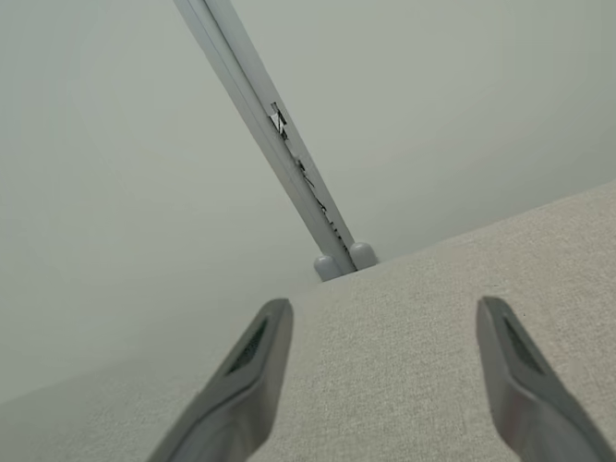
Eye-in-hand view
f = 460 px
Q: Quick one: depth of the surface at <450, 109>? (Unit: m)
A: Approximately 0.655 meters.
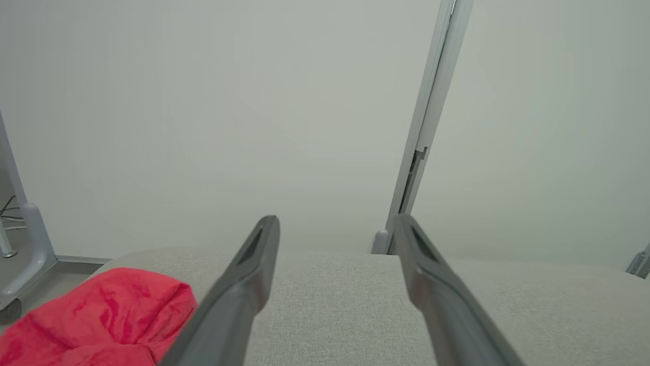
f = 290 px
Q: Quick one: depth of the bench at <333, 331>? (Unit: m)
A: Approximately 0.334 meters.
